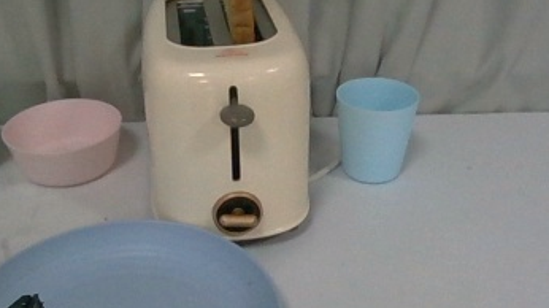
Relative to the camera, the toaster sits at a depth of 458 mm.
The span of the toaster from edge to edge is 125 mm.
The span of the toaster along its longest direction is 183 mm.
